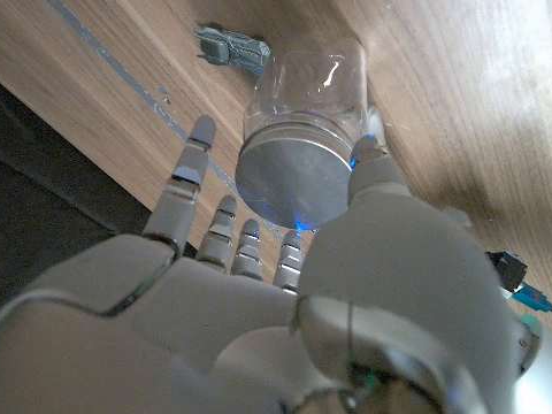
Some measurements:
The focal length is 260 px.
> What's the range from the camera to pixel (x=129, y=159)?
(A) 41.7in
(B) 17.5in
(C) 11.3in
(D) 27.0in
B
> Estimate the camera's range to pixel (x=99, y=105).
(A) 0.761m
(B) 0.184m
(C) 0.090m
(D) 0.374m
D
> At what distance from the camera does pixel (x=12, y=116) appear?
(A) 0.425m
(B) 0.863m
A
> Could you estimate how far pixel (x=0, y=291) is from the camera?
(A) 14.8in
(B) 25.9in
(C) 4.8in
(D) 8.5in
A
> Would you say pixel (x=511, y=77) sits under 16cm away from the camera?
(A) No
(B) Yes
A
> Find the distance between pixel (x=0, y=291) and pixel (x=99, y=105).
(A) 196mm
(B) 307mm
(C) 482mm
B
